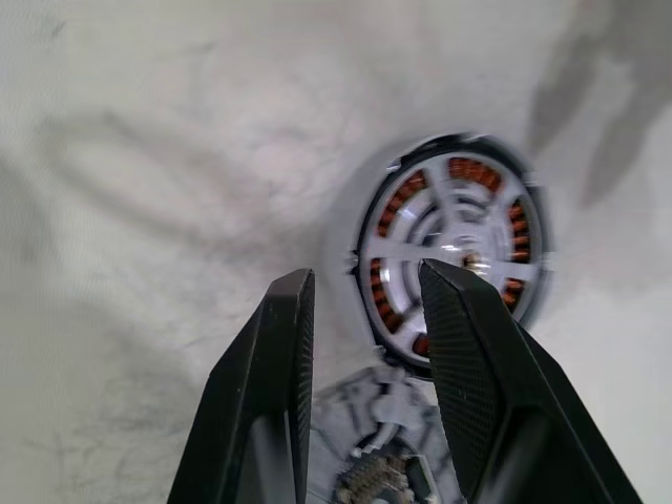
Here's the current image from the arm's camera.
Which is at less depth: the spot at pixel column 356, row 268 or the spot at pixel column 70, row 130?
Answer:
the spot at pixel column 70, row 130
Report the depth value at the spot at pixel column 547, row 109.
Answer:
20.8 cm
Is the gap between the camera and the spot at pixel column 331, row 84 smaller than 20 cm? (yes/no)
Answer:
yes
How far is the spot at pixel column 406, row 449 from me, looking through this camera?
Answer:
14.4 cm
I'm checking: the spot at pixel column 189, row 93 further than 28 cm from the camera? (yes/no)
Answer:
no
